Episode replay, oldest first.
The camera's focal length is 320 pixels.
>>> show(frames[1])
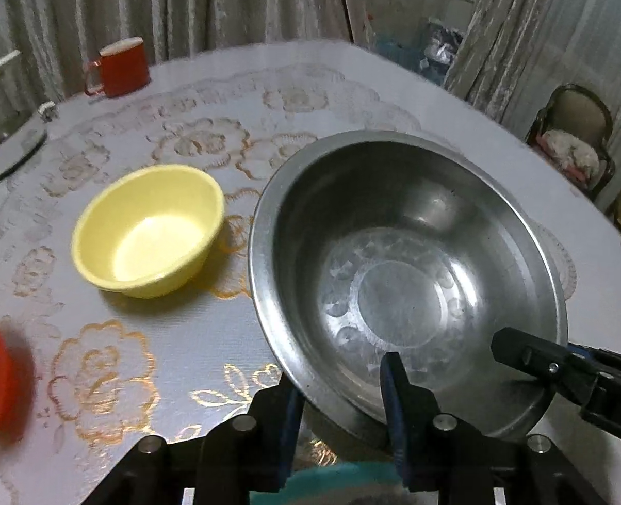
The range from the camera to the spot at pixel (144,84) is 0.444 meters.
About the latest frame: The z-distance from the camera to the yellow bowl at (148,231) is 0.238 meters.
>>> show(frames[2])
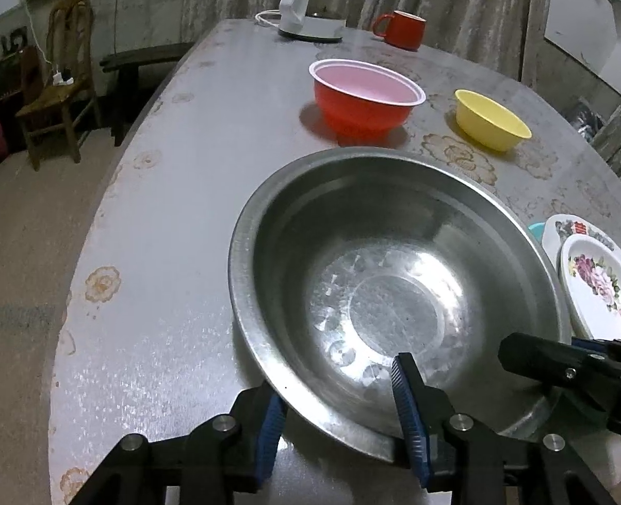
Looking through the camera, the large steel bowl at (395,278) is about 0.189 meters away.
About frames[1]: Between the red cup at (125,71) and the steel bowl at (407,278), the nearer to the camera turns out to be the steel bowl.
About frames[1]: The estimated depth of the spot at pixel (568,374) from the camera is 0.094 meters.
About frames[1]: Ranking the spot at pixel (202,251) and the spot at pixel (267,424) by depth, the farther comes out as the spot at pixel (202,251).
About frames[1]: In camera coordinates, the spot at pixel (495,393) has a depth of 0.138 meters.
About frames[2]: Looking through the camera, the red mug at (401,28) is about 0.573 meters away.
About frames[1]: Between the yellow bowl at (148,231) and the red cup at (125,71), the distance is 0.376 meters.
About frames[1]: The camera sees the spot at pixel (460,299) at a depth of 0.186 meters.
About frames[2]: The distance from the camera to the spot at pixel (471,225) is 0.186 meters.
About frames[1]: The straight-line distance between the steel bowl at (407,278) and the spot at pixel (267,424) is 0.135 meters.
